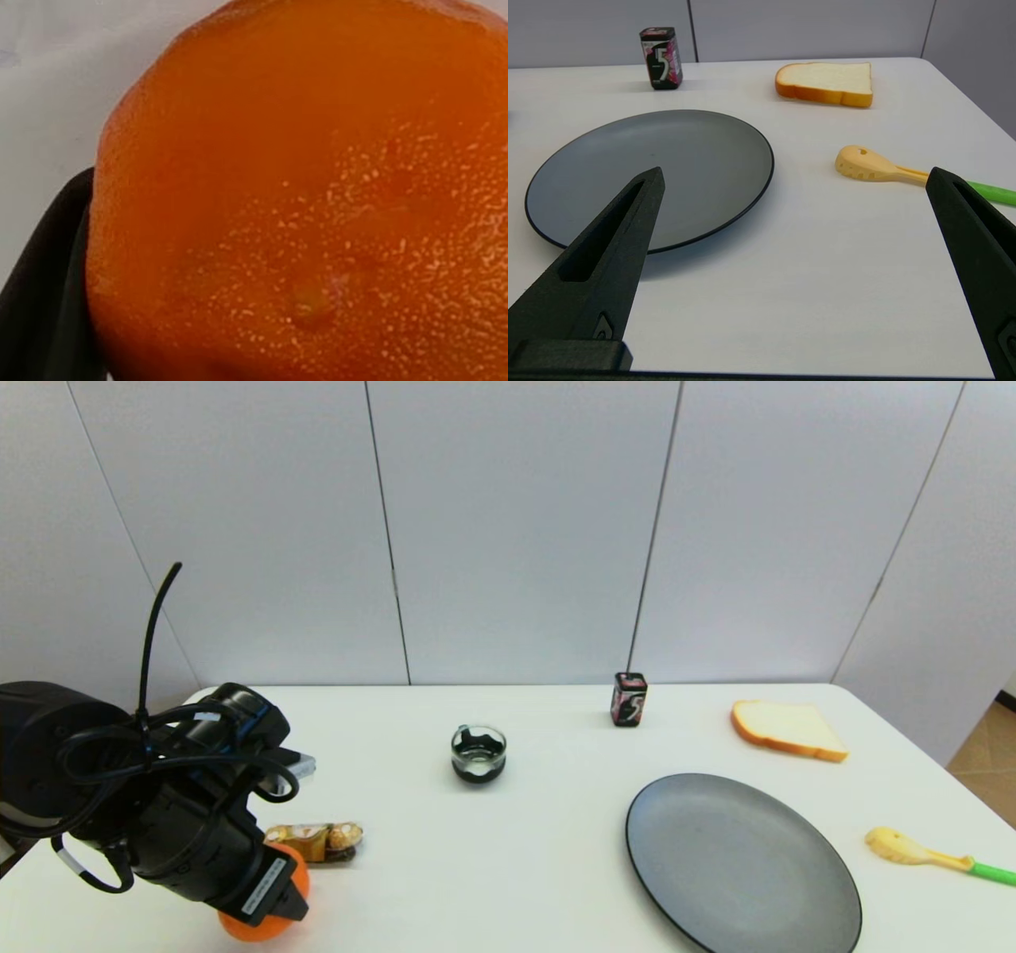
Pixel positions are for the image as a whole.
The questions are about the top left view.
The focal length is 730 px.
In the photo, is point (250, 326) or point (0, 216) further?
point (0, 216)

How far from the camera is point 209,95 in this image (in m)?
0.08

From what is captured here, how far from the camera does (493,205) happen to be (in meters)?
0.07

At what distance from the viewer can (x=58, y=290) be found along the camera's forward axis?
0.318ft

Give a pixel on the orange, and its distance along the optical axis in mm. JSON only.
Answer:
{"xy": [358, 250], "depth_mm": 71}

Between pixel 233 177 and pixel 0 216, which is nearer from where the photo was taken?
pixel 233 177

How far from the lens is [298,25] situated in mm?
83

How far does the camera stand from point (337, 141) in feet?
0.24

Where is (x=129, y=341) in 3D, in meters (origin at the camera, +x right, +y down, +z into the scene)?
(-0.014, 0.017, 0.081)

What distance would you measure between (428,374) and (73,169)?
0.10 metres

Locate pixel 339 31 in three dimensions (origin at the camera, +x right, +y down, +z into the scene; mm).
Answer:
(10, -17, 81)

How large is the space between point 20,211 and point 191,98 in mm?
92

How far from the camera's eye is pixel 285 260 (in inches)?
2.84

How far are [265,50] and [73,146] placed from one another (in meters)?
0.08

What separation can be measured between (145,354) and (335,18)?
0.04m

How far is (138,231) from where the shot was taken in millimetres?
81

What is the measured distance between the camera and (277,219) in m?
0.07
